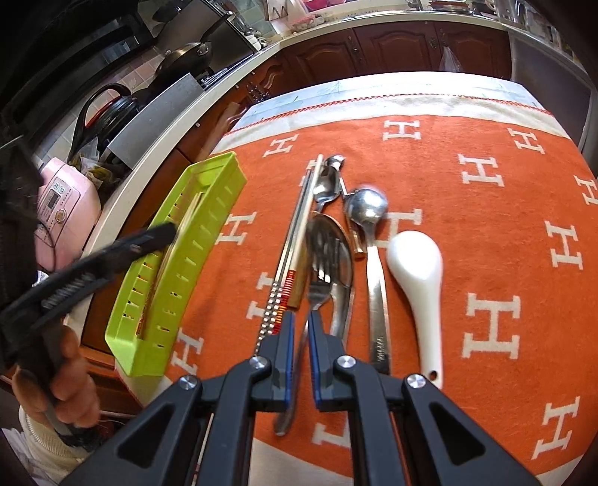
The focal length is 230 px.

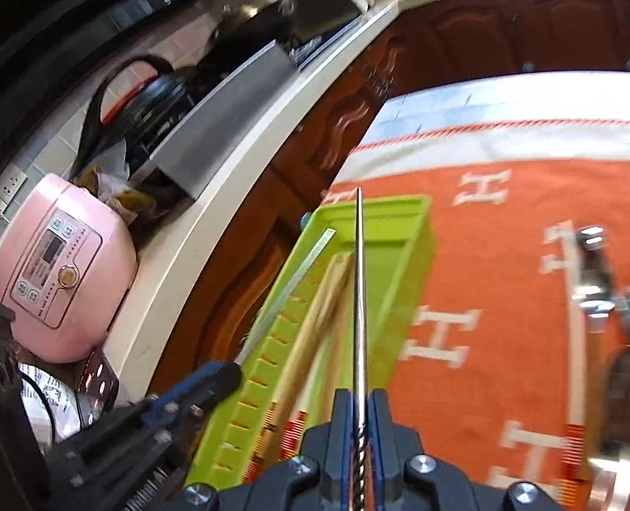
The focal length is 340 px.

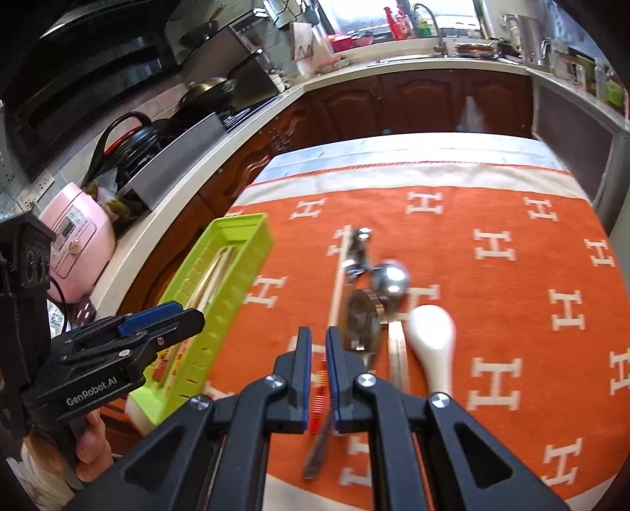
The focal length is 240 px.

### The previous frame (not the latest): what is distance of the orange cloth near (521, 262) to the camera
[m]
0.209

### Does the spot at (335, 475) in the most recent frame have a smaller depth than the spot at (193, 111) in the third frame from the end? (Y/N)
Y

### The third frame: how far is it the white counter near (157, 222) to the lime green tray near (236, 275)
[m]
0.263

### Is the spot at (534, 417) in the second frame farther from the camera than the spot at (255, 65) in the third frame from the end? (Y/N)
N

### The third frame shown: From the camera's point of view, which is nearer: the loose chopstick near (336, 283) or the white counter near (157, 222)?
loose chopstick

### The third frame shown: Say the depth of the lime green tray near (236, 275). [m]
0.278

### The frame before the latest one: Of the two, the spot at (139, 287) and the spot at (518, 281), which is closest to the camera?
spot at (518, 281)

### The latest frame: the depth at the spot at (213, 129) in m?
0.552

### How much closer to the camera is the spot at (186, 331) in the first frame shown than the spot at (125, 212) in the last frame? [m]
0.210

